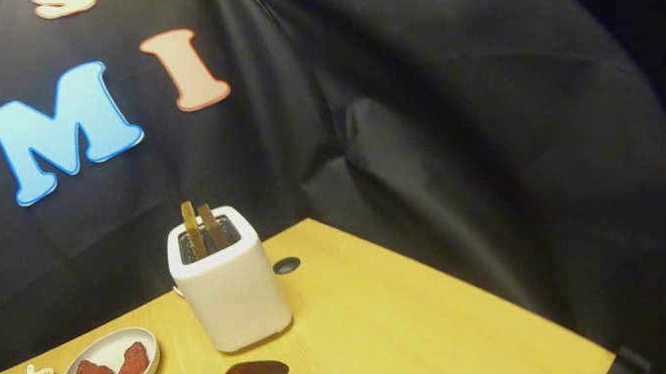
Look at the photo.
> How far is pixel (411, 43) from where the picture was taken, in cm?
62.1
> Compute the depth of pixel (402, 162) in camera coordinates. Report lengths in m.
0.796
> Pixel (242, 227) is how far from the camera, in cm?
40.1
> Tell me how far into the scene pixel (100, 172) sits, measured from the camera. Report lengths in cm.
60.8
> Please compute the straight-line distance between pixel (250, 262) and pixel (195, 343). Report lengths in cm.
20.9
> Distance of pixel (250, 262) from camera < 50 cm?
Yep
